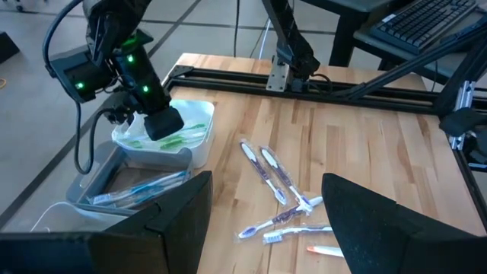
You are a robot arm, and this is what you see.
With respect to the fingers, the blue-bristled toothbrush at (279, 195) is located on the right.
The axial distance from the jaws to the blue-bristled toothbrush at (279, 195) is 0.320 m.
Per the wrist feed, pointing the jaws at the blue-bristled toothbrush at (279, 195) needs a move down.
